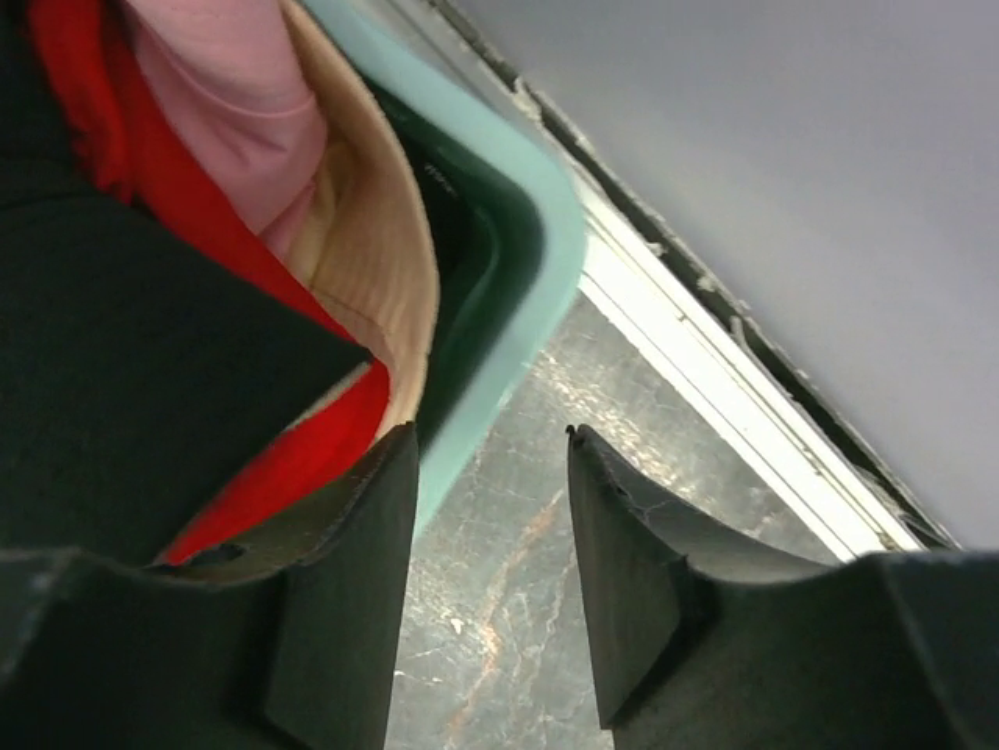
Query: If the hand keeps moving straight where it points, how far until the fingertips are level with the pink hat located at column 236, row 110? I need it in centimetres. Return JSON.
Result: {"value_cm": 5.8}
Query: What distance along the pointing axis separates the jaws from the tan hat located at column 372, row 266? I need it in centimetres. Return JSON.
Result: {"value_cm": 5.9}
Query: Is the pink hat located at column 236, row 110 left or right of the gripper, and by how much? I need it in centimetres. Return JSON. Positive means right.
Result: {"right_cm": -6.0}
Query: Within 1.6 cm, is the end effector aimed at the tan hat located at column 372, row 266? Return JSON.
Result: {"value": false}
